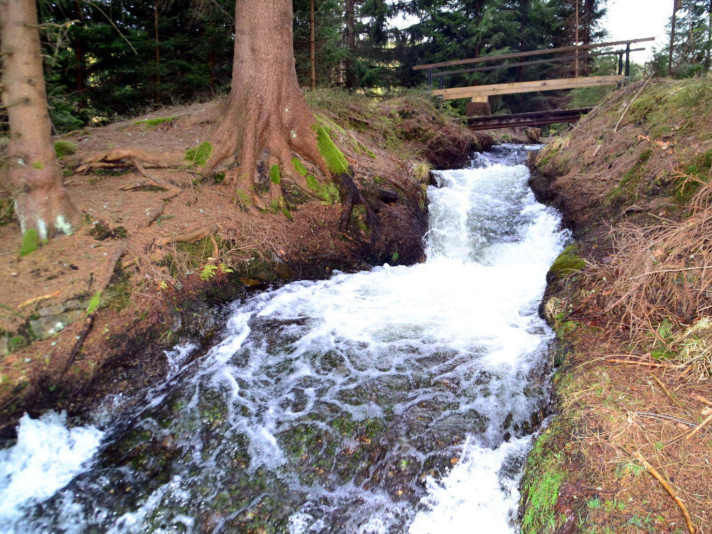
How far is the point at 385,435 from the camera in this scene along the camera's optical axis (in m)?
3.83

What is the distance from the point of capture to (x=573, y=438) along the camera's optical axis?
121 inches

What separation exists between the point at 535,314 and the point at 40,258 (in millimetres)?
5948

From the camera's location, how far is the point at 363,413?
160 inches

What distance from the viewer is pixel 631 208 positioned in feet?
19.5

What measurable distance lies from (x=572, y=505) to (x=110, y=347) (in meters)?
4.35

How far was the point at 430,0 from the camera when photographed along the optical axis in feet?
72.4

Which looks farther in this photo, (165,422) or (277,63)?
(277,63)

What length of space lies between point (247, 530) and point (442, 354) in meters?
2.66

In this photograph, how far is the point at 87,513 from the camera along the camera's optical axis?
3249 millimetres

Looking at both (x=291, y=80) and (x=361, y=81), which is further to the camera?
(x=361, y=81)

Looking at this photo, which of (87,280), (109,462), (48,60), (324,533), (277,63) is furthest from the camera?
(277,63)

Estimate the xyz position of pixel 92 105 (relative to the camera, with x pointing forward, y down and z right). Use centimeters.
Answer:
(1244, -459, -744)

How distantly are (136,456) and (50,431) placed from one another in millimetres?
791

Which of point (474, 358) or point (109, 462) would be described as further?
point (474, 358)

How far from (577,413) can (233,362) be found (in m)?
3.57

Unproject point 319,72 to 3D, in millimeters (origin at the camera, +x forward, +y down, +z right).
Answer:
(14629, -6707, -1235)

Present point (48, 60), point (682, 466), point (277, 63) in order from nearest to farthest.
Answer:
point (682, 466) → point (48, 60) → point (277, 63)

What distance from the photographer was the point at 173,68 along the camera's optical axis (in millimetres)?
13834

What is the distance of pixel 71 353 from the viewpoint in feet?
13.8

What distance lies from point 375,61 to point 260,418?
903 inches

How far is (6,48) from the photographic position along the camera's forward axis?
4618mm

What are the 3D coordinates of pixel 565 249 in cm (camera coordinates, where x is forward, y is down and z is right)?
(660, -28, 337)
